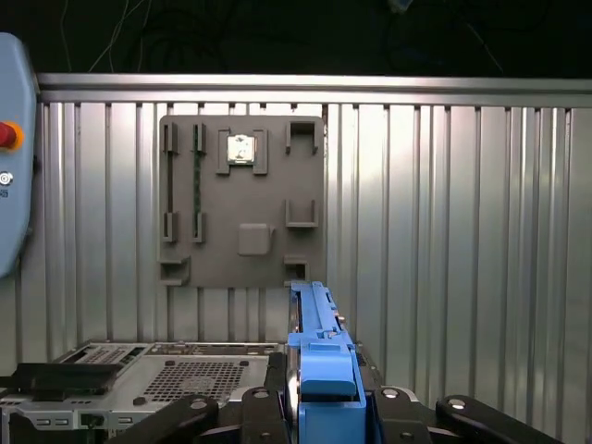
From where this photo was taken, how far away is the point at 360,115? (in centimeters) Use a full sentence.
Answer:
The point at 360,115 is at a depth of 47.1 centimeters.
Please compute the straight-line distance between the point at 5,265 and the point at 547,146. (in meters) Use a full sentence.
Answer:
From the point at 5,265 to the point at 547,146 it is 0.701 meters.
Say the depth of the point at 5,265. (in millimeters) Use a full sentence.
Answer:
The range from the camera to the point at 5,265 is 438 millimeters.
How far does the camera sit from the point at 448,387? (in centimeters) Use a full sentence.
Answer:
In this image, the depth of the point at 448,387 is roughly 48.1 centimeters.
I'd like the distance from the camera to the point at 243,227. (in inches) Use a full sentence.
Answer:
The camera is separated from the point at 243,227 by 12.9 inches.
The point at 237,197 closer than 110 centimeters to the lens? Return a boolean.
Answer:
true
